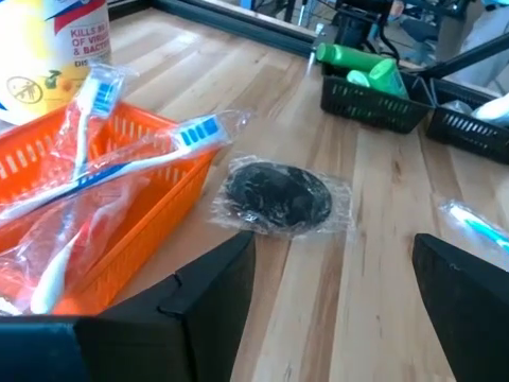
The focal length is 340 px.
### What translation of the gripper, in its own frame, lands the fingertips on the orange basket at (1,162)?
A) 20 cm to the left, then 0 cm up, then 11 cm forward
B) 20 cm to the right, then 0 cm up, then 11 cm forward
A

